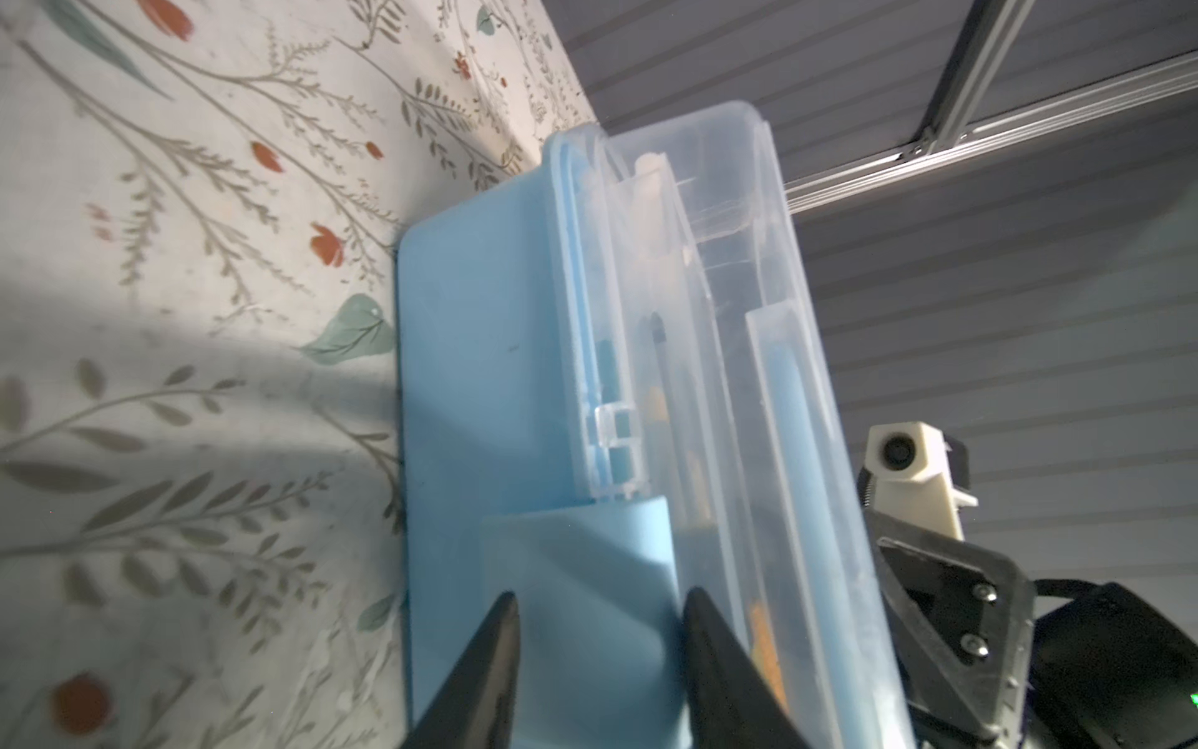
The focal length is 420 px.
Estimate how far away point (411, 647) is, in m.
0.127
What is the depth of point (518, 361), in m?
0.120
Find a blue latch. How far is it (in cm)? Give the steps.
Location: (569, 550)
Edges: (522, 635), (680, 622)
Size in the image = sqrt((680 - 522)**2 + (635 - 622)**2) = 159 px
Physical size ~ 3.4 cm
Distance = focal length * physical size / size in the image = 420 * 3.4 / 159 = 9.0 cm
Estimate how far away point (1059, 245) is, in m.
0.576
